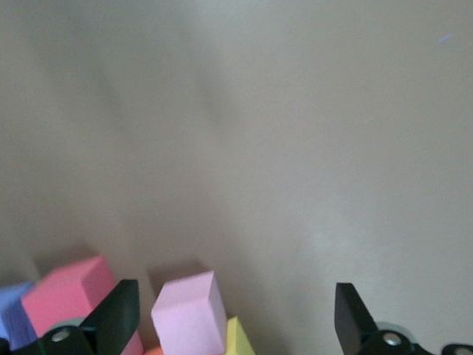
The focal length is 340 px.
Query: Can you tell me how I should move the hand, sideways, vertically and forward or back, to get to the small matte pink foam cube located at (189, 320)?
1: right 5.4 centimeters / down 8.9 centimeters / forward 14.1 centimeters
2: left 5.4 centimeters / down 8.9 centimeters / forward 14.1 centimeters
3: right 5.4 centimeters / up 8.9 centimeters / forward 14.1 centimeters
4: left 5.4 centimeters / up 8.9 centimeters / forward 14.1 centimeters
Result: 2: left 5.4 centimeters / down 8.9 centimeters / forward 14.1 centimeters
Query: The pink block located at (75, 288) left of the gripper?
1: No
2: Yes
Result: 2: Yes
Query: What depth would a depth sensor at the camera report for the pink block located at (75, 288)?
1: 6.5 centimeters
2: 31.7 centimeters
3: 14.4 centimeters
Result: 2: 31.7 centimeters
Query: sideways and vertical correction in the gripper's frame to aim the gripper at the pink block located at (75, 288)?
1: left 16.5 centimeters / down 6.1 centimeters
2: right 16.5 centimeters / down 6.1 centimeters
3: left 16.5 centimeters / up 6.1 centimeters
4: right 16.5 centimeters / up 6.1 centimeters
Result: 1: left 16.5 centimeters / down 6.1 centimeters
